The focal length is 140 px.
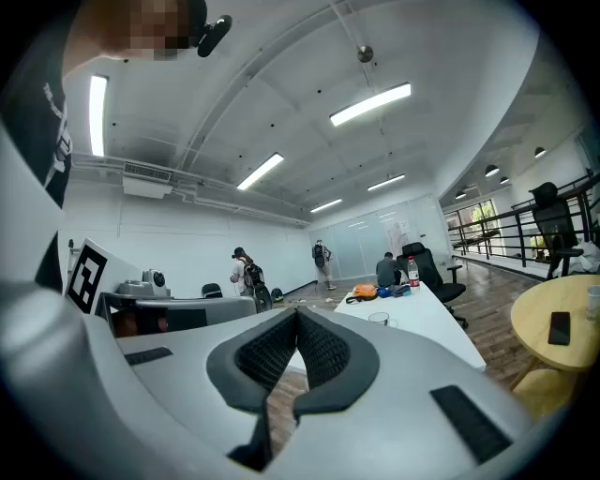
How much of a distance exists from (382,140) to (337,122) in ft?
8.271

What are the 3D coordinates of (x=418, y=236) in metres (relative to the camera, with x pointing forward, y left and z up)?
(4.084, -4.254, 0.007)

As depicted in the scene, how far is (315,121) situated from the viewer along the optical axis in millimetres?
2471

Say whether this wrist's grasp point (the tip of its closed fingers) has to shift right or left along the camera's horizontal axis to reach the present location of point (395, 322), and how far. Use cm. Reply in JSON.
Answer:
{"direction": "right", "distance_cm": 45.2}

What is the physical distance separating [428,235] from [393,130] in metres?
3.603

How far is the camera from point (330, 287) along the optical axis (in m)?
4.619

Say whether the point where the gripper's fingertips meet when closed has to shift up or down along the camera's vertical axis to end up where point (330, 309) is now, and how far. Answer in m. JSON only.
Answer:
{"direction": "down", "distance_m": 1.471}

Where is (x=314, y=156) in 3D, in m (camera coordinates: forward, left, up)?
(3.601, -0.473, 2.246)

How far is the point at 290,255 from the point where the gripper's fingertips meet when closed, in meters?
5.467

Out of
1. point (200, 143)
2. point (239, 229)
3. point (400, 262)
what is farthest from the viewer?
point (239, 229)

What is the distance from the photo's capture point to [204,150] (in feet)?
8.092

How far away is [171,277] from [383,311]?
3.565m

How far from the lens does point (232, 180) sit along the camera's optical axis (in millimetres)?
3800

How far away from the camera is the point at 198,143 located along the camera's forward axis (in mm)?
2126

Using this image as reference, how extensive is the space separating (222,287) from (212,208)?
2.132 m

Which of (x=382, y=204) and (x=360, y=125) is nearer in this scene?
(x=360, y=125)

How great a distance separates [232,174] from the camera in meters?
3.570

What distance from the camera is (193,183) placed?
266.3 cm

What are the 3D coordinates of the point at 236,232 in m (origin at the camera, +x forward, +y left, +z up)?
(3.978, 1.790, 0.117)

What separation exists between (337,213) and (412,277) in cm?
549.8

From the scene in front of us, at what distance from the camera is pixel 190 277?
2.665 metres

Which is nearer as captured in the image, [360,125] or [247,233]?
[360,125]

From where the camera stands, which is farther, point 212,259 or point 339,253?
point 339,253

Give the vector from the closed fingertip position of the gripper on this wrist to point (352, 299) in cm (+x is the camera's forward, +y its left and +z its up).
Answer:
(81.7, -39.5, -39.4)

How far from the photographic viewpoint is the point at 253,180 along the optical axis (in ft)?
8.845

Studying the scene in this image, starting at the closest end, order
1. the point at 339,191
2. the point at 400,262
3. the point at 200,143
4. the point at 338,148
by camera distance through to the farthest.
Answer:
the point at 400,262
the point at 200,143
the point at 338,148
the point at 339,191

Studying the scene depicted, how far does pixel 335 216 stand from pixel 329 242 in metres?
1.175
